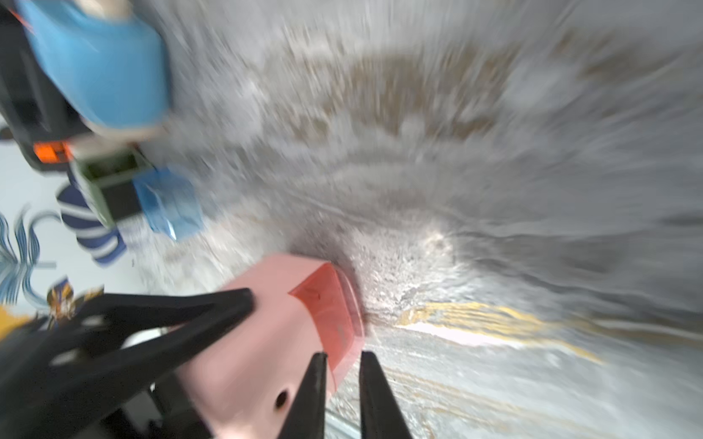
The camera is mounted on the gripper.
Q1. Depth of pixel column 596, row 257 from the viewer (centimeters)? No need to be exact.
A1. 9

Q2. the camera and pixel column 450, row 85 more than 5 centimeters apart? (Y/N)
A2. Y.

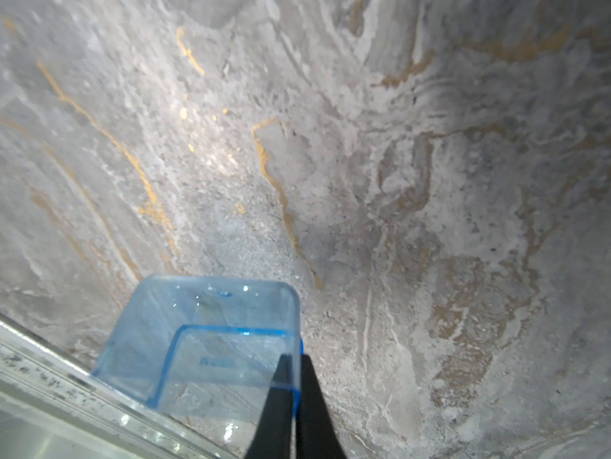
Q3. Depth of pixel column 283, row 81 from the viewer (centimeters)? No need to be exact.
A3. 7

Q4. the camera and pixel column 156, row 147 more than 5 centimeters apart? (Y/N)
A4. Y.

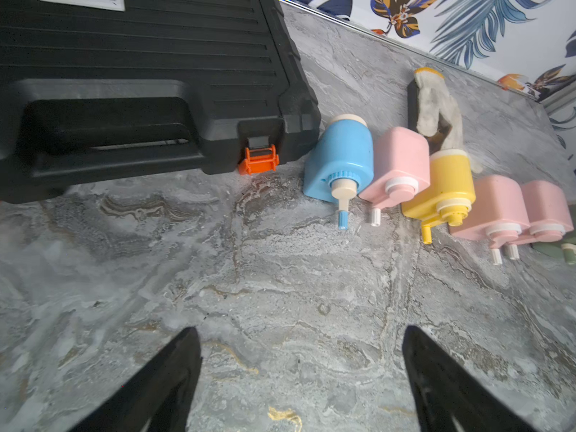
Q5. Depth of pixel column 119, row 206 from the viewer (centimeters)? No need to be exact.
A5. 24

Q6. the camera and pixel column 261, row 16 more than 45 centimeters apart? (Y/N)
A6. N.

